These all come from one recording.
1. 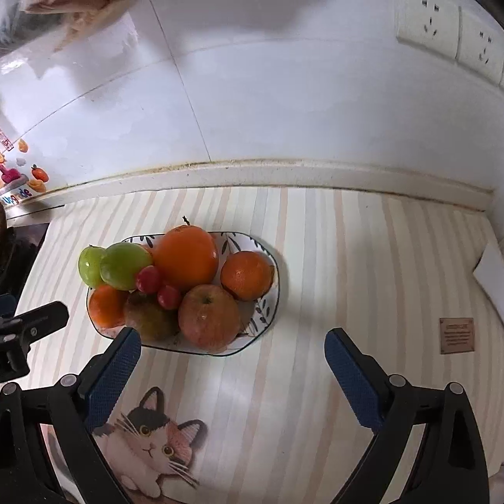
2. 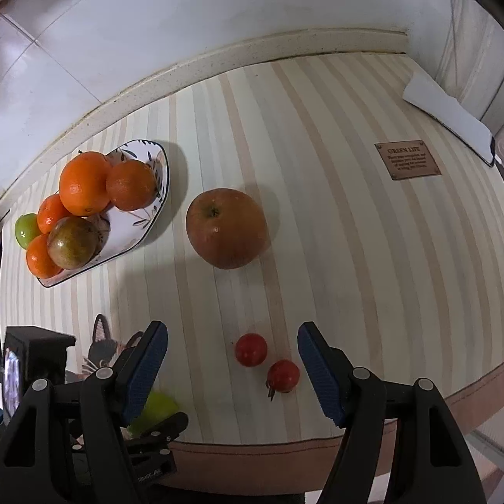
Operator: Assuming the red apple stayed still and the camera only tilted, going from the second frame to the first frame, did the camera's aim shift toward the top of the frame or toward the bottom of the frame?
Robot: Toward the top of the frame.
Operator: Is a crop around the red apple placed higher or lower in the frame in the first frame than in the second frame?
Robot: Lower.
